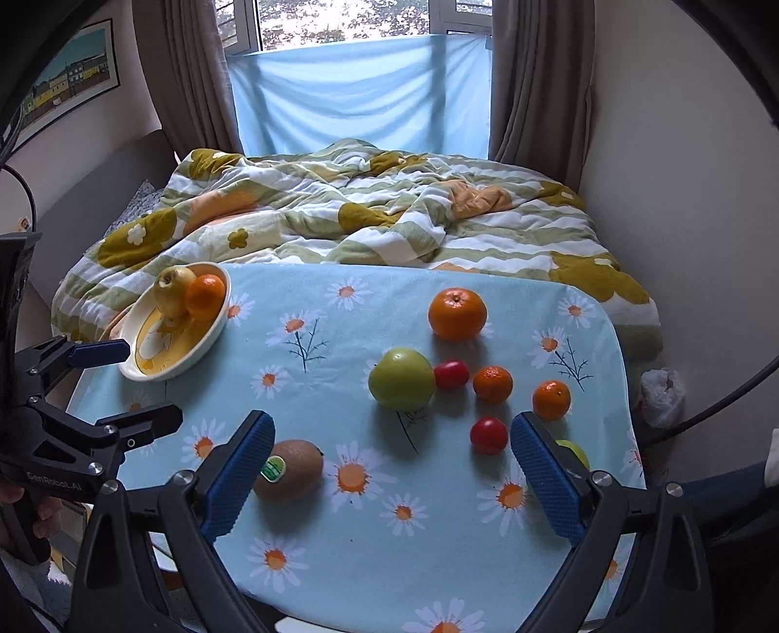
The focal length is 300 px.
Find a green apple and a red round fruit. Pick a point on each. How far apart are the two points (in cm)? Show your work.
Green apple: at (401, 383), depth ≈ 23.4 cm
Red round fruit: at (488, 434), depth ≈ 22.2 cm
Difference across the image ≈ 8.1 cm
Depth difference = 23.4 - 22.2 = 1.2 cm
Straight-line distance = √(difference across the image² + depth difference²) = √(8.1² + 1.2²) = 8.2 cm
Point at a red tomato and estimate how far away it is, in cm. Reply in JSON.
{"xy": [453, 374], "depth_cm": 25.8}
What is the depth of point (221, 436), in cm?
24.8
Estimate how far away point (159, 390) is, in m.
0.28
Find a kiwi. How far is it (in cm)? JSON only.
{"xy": [301, 469], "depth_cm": 20.3}
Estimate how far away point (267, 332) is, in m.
0.33
